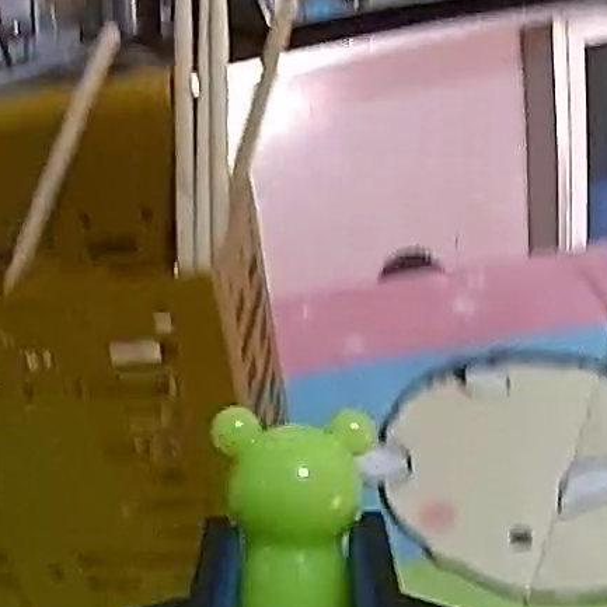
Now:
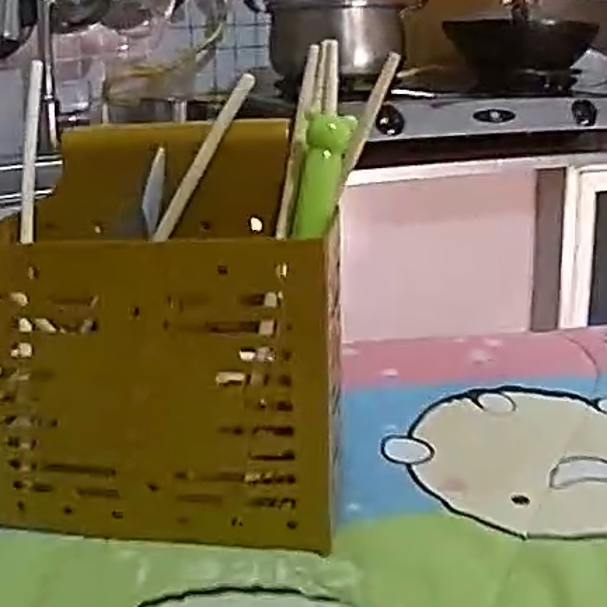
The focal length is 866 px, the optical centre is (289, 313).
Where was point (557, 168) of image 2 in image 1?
[541, 22]
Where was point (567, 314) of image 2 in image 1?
[565, 176]
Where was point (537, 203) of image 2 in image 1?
[523, 63]
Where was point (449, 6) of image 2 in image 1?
out of view
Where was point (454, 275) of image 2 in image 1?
[441, 146]
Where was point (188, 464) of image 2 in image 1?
[92, 548]
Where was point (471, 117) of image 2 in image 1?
out of view
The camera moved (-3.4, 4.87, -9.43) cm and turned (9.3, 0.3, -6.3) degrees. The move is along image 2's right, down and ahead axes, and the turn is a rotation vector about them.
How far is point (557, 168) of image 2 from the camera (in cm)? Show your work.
Match in image 1: (541, 22)
Lens distortion: too large to triangulate
Estimated depth ≈ 146.8 cm
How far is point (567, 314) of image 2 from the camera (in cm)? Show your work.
Match in image 1: (565, 176)
Lens distortion: too large to triangulate
Estimated depth ≈ 154.1 cm
